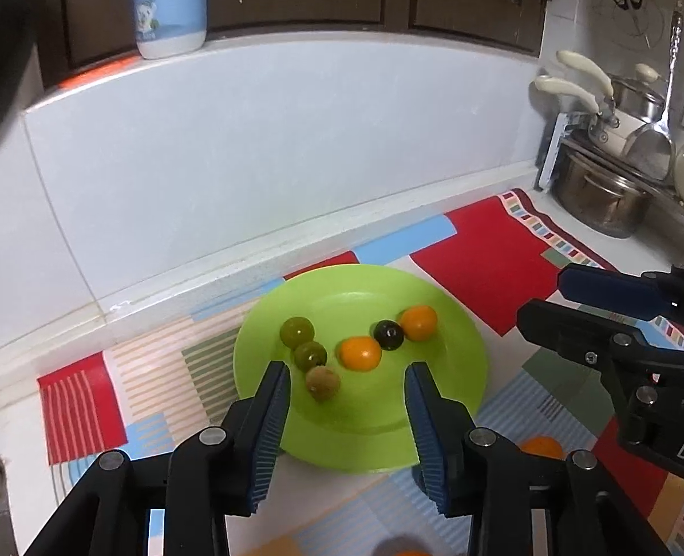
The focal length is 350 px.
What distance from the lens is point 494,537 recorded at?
0.149 feet

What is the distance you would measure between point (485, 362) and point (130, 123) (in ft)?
1.153

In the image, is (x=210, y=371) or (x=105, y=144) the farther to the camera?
(x=210, y=371)

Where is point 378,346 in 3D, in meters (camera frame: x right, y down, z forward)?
(0.030, 0.057, 0.291)

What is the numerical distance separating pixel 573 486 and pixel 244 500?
0.072m

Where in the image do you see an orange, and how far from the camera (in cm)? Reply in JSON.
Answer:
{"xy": [360, 354], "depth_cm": 28.2}

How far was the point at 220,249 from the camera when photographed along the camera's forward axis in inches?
12.97

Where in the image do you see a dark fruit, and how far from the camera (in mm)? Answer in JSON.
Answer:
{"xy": [389, 334], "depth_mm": 302}

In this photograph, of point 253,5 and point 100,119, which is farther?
point 253,5

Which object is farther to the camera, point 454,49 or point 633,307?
point 454,49

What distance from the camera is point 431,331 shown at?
31.4 centimetres

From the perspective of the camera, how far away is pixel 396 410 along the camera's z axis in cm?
26.9

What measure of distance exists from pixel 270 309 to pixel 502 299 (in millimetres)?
256

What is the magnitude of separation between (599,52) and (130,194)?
2.786 feet

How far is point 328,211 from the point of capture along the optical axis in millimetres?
381

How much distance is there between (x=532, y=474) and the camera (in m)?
0.063

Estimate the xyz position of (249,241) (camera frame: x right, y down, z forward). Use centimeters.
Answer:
(-9.3, -3.7, 34.4)

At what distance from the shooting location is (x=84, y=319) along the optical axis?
0.271 metres

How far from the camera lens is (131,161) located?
22.9cm
